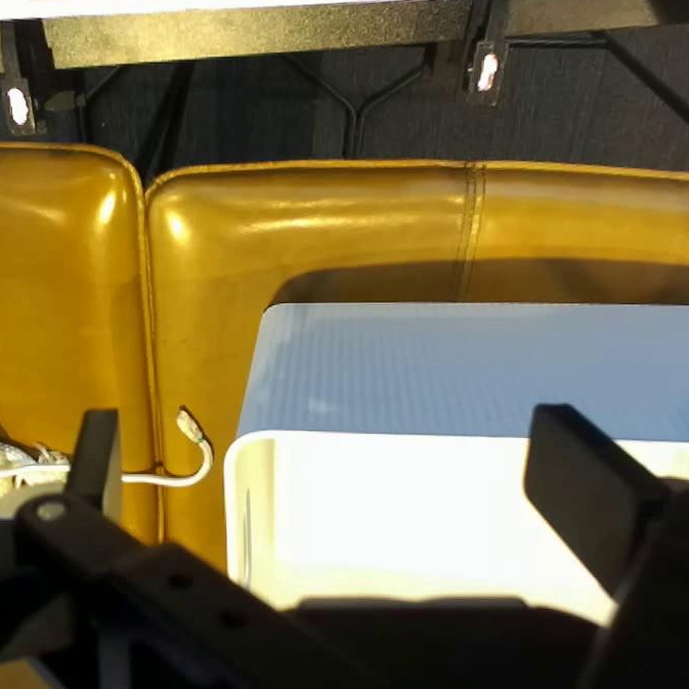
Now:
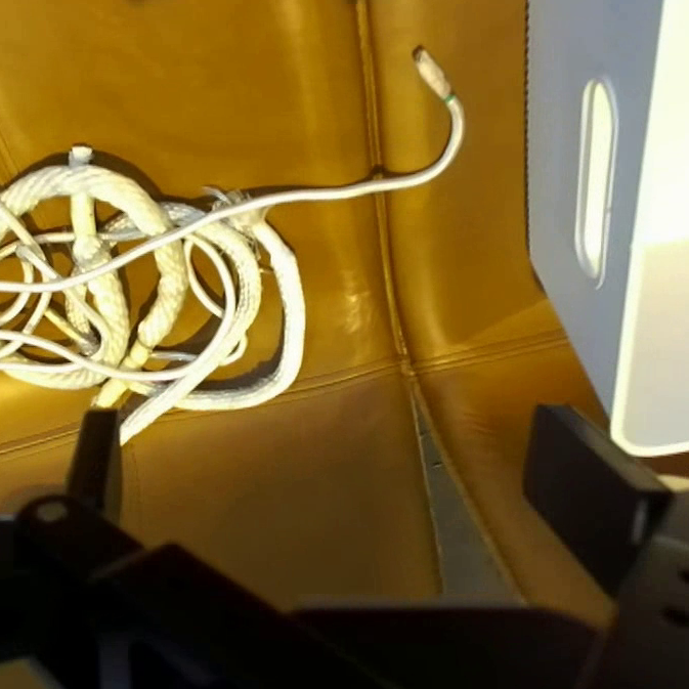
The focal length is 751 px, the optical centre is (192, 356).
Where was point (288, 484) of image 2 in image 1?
hidden
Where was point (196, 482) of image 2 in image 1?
out of view
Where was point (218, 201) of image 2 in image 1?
[43, 456]
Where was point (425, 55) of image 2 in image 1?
[183, 413]
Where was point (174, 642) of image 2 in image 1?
on the gripper
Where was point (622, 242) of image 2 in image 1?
hidden
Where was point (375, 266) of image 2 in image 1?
[150, 526]
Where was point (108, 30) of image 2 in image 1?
out of view
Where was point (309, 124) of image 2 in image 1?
hidden
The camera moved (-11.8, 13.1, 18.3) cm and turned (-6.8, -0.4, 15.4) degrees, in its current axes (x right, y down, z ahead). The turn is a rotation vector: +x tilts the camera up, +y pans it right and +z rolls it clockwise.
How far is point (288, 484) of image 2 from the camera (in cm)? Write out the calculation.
In image 1: hidden, so can't triangulate
Estimated depth ~ 49.5 cm
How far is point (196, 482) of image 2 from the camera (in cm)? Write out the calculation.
In image 1: out of view, so can't triangulate
Estimated depth ~ 52.3 cm
